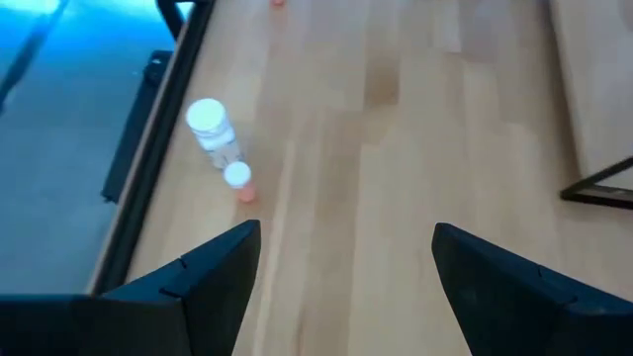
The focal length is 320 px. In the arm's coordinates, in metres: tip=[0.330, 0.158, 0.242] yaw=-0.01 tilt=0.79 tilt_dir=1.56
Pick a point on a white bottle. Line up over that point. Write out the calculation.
White bottle: pixel (208, 119)
Going straight down, the gripper lands at: (330, 301)
Error right in the image: about -0.124 m
Error up in the image: about 0.165 m
Image right, in the arm's axes = (cos(yaw), sin(yaw)) = (cos(-0.01), sin(-0.01)) = (1.000, -0.010)
Image up, in the arm's axes = (-sin(yaw), cos(yaw)) = (0.010, 1.000)
Move = error right * image right + error up * image up = -0.124 * (1.000, -0.010) + 0.165 * (0.010, 1.000) = (-0.122, 0.166) m
Goal = tip + move = (0.330, 0.158) + (-0.122, 0.166) = (0.208, 0.324) m
Distance to move = sqrt((-0.122)^2 + 0.166^2) = 0.206 m
Already lined up (within 0.02 m)? 0.206 >= 0.02, so no
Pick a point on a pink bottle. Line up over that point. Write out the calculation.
Pink bottle: pixel (238, 169)
Going straight down, the gripper lands at: (330, 301)
Error right in the image: about -0.093 m
Error up in the image: about 0.120 m
Image right, in the arm's axes = (cos(yaw), sin(yaw)) = (cos(-0.01), sin(-0.01)) = (1.000, -0.010)
Image up, in the arm's axes = (-sin(yaw), cos(yaw)) = (0.010, 1.000)
Move = error right * image right + error up * image up = -0.093 * (1.000, -0.010) + 0.120 * (0.010, 1.000) = (-0.092, 0.121) m
Goal = tip + move = (0.330, 0.158) + (-0.092, 0.121) = (0.238, 0.279) m
Distance to move = sqrt((-0.092)^2 + 0.121^2) = 0.152 m
Already lined up (within 0.02 m)? 0.152 >= 0.02, so no
